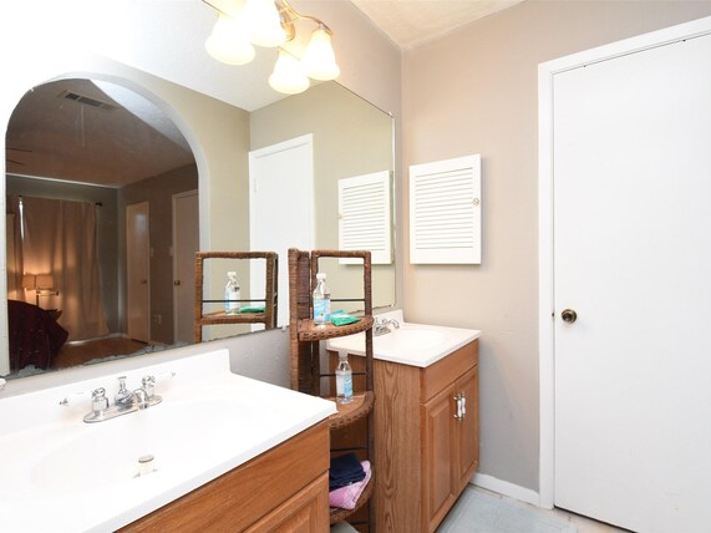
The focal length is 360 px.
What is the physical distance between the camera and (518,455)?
5.80ft

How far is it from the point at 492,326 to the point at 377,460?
34.2 inches

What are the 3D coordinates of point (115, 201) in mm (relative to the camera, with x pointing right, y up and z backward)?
(-688, 188, -1061)

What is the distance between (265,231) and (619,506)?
1.94 metres

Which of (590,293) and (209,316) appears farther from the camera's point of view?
(590,293)

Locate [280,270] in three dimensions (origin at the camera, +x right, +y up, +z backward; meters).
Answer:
(-0.29, -0.02, -1.42)

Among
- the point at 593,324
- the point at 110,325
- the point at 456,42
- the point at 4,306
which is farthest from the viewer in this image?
the point at 456,42

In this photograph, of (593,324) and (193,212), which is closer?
(193,212)

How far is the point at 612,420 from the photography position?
1.54 meters

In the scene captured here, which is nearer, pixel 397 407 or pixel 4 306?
pixel 4 306

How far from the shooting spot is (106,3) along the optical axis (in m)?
0.99

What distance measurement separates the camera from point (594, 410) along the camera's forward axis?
5.17 ft

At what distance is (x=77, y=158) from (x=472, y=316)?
1740 millimetres

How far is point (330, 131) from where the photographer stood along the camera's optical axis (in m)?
1.69

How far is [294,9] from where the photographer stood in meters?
1.48

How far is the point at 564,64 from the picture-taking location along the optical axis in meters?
1.60

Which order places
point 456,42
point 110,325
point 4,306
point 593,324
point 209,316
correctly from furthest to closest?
point 456,42
point 593,324
point 209,316
point 110,325
point 4,306

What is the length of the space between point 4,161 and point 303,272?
0.80 metres

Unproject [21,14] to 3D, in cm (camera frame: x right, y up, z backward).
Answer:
(-77, 58, -86)

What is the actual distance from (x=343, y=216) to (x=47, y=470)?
135 cm

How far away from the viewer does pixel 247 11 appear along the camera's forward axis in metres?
1.20

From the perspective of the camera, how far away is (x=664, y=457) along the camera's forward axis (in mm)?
1439

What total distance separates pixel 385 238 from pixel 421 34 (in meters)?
1.16
